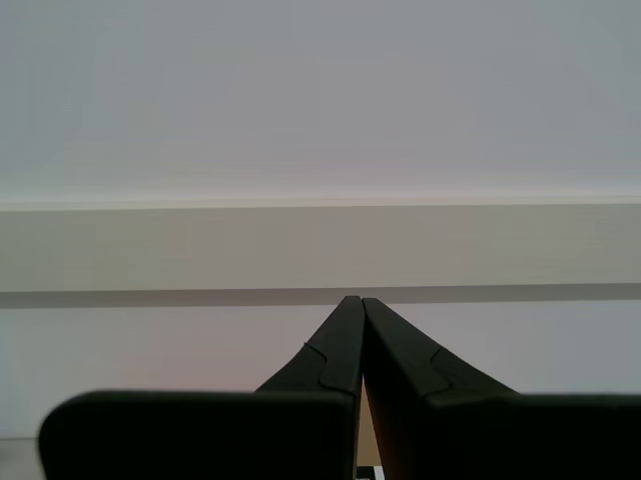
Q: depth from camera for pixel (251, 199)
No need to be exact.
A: 445 mm
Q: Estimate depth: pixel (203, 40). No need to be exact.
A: 396 mm
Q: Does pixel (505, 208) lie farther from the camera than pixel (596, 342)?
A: no
